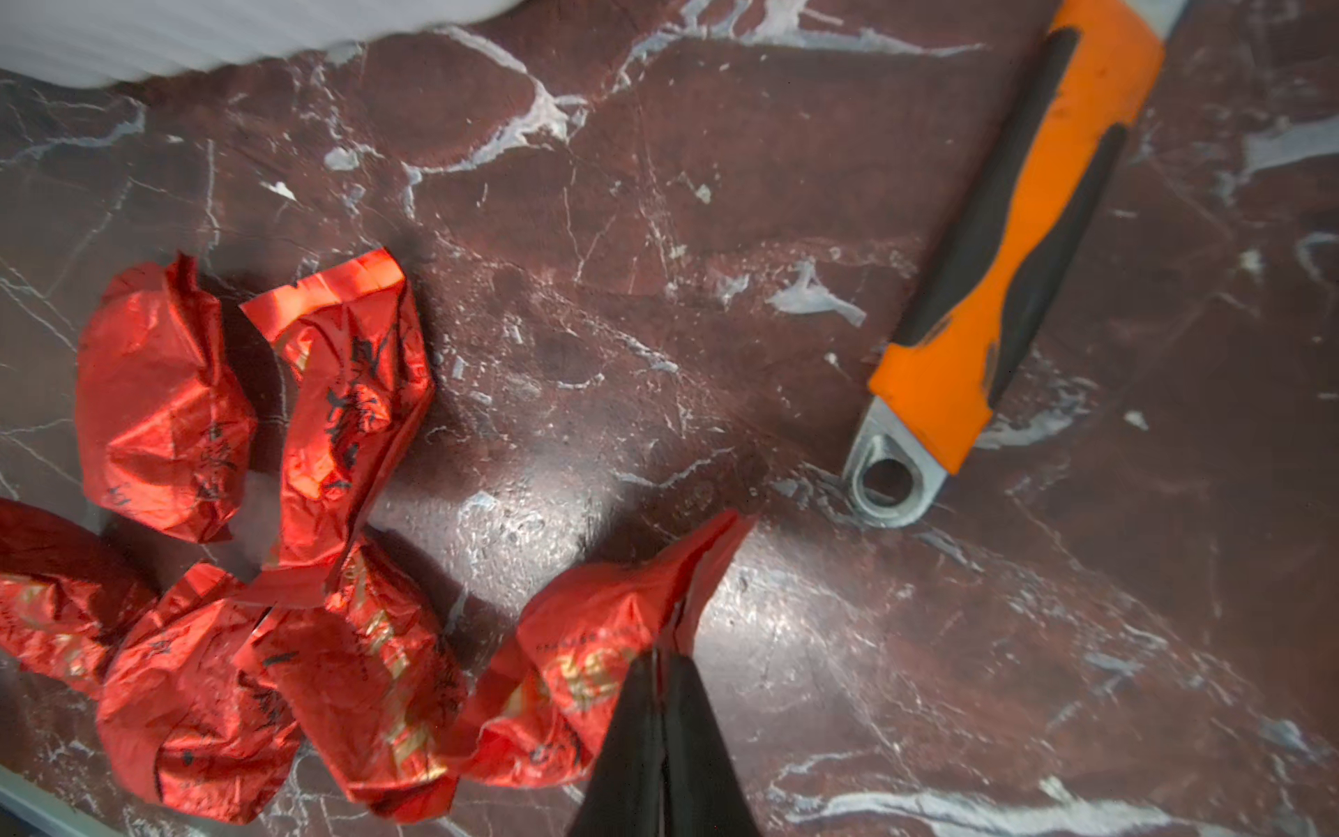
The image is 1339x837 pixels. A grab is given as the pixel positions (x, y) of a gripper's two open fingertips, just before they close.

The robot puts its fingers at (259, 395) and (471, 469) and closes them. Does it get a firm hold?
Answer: Yes

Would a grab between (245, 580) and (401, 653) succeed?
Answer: No

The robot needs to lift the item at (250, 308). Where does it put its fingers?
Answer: [[277, 391], [445, 462]]

